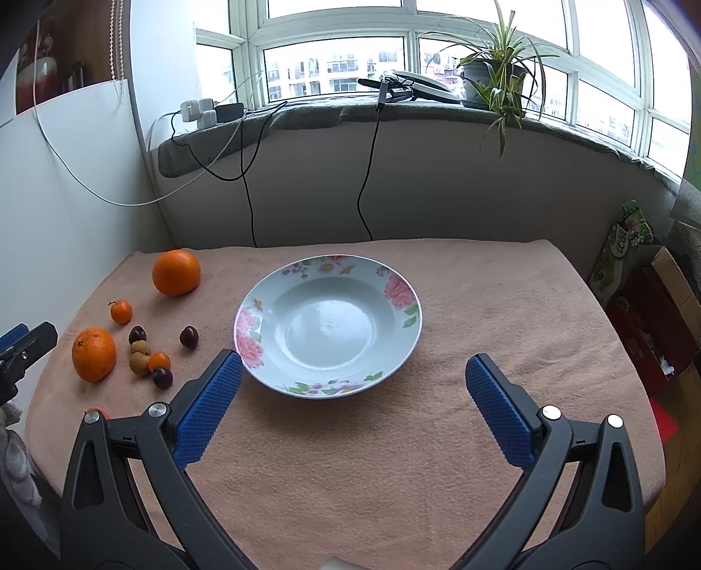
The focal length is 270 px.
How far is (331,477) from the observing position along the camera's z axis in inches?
6.08

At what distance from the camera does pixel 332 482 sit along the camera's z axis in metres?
0.152

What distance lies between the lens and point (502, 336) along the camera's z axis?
24.3 cm

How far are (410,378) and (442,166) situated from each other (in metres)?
0.382

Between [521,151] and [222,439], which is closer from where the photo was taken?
[222,439]

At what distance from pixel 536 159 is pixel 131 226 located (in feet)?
2.817

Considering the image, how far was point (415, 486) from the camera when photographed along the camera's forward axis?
5.66 inches

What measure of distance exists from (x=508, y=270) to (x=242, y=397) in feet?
1.145

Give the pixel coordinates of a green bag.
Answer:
(621, 250)

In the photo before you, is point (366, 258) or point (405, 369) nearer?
point (405, 369)

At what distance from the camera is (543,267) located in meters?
0.319

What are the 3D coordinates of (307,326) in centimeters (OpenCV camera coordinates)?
(-4.6, 5.1, 27.1)

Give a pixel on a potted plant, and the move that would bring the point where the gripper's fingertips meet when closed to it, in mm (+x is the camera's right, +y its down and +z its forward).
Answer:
(495, 74), offset (226, -359, 163)

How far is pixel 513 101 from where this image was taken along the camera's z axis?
0.908ft

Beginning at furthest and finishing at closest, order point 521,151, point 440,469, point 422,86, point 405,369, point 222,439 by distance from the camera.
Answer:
point 422,86 > point 521,151 > point 405,369 > point 222,439 > point 440,469

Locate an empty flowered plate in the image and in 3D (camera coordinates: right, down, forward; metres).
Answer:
[329,324], at (-0.024, 0.048, 0.272)

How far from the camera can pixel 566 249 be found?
1.742 feet

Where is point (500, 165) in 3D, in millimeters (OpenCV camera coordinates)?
(284, -213, 430)

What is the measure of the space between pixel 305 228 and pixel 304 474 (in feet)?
1.463

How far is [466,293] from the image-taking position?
297 millimetres
